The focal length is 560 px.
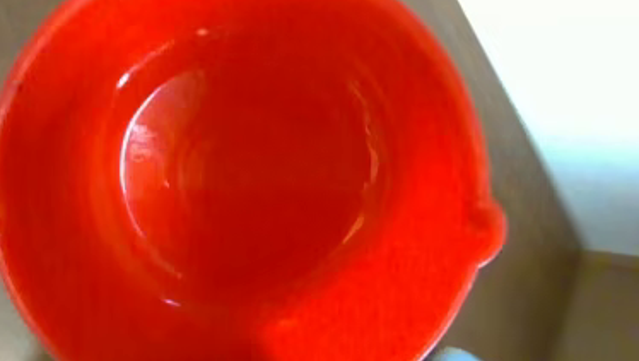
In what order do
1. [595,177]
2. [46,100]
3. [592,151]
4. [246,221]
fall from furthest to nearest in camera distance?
[595,177], [592,151], [246,221], [46,100]

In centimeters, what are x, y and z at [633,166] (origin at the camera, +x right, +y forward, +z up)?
(38.7, 76.6, 1.4)

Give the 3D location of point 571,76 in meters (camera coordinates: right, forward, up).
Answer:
(0.259, 0.639, 0.107)

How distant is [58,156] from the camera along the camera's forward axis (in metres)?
0.080

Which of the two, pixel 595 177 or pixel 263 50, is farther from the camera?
pixel 595 177

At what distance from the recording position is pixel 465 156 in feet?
0.294

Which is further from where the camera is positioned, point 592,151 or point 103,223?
point 592,151

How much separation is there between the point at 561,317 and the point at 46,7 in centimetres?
95.4

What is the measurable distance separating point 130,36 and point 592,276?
1103 mm

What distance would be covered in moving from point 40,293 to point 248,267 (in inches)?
1.41

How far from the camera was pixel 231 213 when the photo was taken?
3.83 inches

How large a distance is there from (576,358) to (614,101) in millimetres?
524

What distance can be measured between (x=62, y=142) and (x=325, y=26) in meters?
0.045

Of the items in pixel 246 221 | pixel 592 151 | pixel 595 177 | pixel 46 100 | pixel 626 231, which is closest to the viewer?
pixel 46 100

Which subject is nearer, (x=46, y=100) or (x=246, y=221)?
(x=46, y=100)

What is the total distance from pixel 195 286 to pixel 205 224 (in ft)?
0.036

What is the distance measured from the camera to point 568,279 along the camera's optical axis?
3.230 ft

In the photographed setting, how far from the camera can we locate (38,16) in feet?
0.833

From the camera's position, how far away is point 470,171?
3.51 inches

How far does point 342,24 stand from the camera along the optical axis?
0.297ft

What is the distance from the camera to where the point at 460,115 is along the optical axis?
0.294 ft

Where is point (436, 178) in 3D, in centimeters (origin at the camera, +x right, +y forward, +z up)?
(1.8, 9.3, 0.0)

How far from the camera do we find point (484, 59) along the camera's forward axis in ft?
2.108
